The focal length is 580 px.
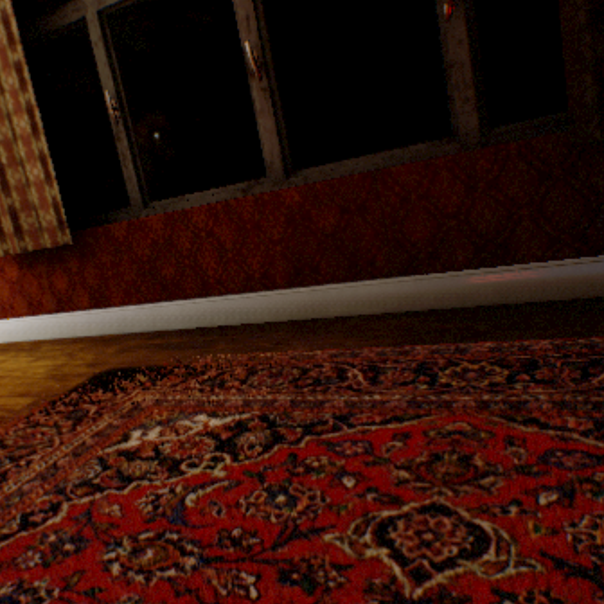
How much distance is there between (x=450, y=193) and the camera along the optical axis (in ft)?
8.30

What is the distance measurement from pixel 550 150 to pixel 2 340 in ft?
11.2

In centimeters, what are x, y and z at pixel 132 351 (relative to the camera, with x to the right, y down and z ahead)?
(-90, 26, 289)

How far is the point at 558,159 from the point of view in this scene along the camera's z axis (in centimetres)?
237

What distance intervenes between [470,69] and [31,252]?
264 centimetres

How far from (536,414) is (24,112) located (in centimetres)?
292

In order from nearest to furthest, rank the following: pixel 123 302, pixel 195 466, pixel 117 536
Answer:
pixel 117 536, pixel 195 466, pixel 123 302

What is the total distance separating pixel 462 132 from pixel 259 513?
6.22 ft

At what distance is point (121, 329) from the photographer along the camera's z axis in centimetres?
333

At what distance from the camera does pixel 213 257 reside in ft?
9.83

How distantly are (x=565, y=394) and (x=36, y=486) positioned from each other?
144cm

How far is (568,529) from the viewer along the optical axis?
1.07 metres

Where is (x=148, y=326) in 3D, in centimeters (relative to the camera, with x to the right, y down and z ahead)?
(-91, 14, 325)

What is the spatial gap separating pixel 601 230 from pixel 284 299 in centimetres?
134

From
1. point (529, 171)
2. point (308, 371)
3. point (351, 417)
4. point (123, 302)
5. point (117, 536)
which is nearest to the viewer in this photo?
point (117, 536)

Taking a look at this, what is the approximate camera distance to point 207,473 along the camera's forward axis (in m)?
1.46

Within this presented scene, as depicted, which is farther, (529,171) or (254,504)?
(529,171)

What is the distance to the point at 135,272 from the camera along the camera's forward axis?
319 centimetres

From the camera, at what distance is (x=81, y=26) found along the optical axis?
3014mm

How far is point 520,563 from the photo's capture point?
1007 millimetres

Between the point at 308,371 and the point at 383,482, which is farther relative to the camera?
the point at 308,371

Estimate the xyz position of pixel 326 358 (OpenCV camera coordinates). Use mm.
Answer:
(75, 215, 2222)

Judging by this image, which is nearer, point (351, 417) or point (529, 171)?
point (351, 417)
